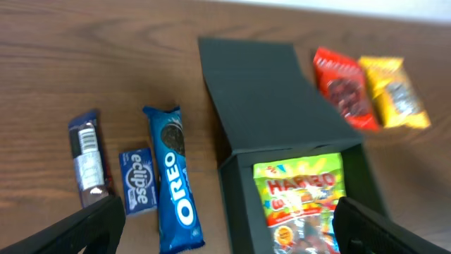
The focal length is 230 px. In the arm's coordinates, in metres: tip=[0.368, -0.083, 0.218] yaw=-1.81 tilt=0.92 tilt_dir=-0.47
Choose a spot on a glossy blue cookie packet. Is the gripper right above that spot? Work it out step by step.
Glossy blue cookie packet: pixel (180, 230)
Spot straight below the gripper: (179, 222)
Gap right in the picture ~ 0.003 m
Gap up in the picture ~ -0.009 m
Picture right, in the arm's axes = (cos(yaw), sin(yaw)) = (cos(-1.81), sin(-1.81)) = (-0.237, -0.972)
Picture up, in the arm's axes = (-sin(yaw), cos(yaw)) = (0.972, -0.237)
Move = gap right * picture right + gap up * picture up = 0.003 * (-0.237, -0.972) + (-0.009) * (0.972, -0.237) = (-0.009, -0.001) m
Goal = tip + move = (0.368, -0.083) + (-0.009, -0.001) = (0.359, -0.084) m
Length of the move = sqrt((-0.009)**2 + (-0.001)**2) = 0.009 m
Lined up (within 0.02 m)? 0.009 < 0.02, so yes
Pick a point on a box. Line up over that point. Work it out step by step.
Box: pixel (282, 124)
Spot straight below the gripper: (179, 222)
Gap right in the picture ~ 0.126 m
Gap up in the picture ~ 0.124 m
Picture right, in the arm's axes = (cos(yaw), sin(yaw)) = (cos(-1.81), sin(-1.81)) = (-0.237, -0.972)
Picture up, in the arm's axes = (-sin(yaw), cos(yaw)) = (0.972, -0.237)
Move = gap right * picture right + gap up * picture up = 0.126 * (-0.237, -0.972) + 0.124 * (0.972, -0.237) = (0.091, -0.152) m
Goal = tip + move = (0.368, -0.083) + (0.091, -0.152) = (0.459, -0.235) m
Length of the move = sqrt(0.091**2 + (-0.152)**2) = 0.177 m
Already lined up (within 0.02 m)? 0.177 >= 0.02, so no
